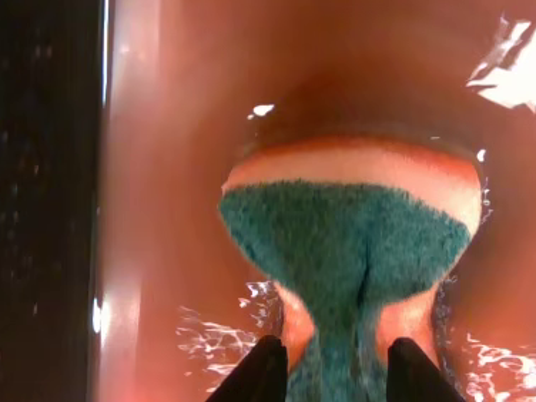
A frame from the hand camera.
For the fingers to point straight at the sponge, how much horizontal and vertical travel is needed in centimetres?
=> 0.2 to the right; 3.2 up
How far from the camera would you say the sponge is in centimetres? Digits only.
=> 8.1
